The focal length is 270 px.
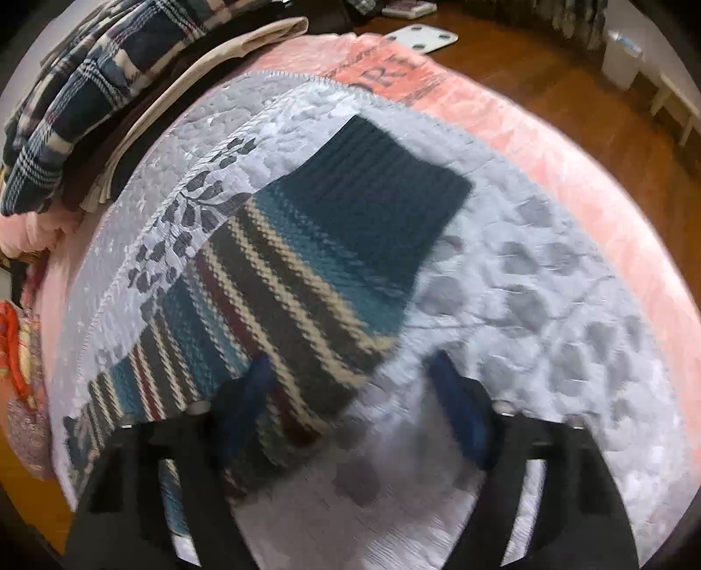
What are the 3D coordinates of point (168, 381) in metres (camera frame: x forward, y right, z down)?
(0.142, -0.123, 0.062)

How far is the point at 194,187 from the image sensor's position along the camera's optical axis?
0.620 ft

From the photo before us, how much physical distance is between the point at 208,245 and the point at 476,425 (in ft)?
0.588

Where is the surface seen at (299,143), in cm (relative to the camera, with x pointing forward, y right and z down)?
(16.5, -3.6, -10.0)

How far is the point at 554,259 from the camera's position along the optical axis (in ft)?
0.348

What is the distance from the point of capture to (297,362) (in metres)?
0.122

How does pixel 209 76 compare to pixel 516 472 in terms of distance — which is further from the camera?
pixel 209 76

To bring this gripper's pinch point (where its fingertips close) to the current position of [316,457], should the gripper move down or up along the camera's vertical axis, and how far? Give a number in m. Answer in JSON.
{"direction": "down", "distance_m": 0.046}

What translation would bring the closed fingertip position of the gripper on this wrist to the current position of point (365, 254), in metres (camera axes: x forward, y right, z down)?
(0.001, 0.005, -0.053)

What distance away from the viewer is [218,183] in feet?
0.588

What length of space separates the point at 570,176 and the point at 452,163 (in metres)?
0.082

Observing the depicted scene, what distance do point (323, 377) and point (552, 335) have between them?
10.9 cm

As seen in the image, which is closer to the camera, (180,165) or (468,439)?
(468,439)

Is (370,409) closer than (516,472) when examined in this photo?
No

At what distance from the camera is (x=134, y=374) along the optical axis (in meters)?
0.155

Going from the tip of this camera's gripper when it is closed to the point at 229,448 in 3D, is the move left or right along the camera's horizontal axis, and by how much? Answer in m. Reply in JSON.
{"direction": "left", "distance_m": 0.038}

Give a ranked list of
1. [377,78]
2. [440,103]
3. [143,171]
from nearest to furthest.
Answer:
[440,103] < [377,78] < [143,171]

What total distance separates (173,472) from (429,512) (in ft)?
0.511

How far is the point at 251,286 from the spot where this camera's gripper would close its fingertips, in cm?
6.8

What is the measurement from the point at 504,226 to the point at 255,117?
22.0 cm

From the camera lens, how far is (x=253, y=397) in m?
0.091

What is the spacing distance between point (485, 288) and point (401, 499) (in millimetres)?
106

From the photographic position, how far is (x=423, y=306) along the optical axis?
0.119 metres

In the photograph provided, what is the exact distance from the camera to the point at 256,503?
111 millimetres

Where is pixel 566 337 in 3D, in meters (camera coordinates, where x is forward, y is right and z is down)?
(0.094, 0.099, 0.023)

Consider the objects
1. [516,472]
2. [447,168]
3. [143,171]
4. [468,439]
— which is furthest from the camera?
[143,171]

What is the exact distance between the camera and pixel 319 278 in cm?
13.2
